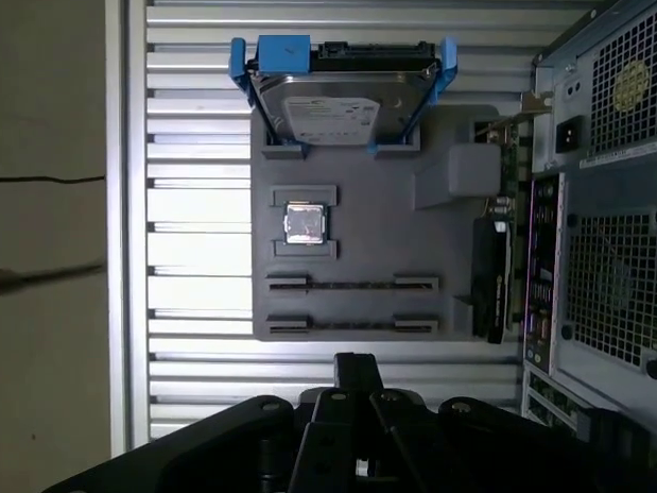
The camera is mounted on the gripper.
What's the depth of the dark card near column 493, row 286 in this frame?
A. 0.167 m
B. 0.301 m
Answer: B. 0.301 m
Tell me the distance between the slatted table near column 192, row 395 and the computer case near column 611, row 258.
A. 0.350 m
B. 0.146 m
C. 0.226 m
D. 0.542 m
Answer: A. 0.350 m
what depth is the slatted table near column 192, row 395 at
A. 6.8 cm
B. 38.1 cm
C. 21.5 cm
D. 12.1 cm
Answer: B. 38.1 cm
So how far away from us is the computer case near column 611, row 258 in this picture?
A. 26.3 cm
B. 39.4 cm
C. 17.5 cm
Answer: A. 26.3 cm
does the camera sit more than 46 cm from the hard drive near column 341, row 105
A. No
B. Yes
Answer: A. No
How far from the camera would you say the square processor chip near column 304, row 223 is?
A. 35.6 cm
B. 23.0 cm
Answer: A. 35.6 cm
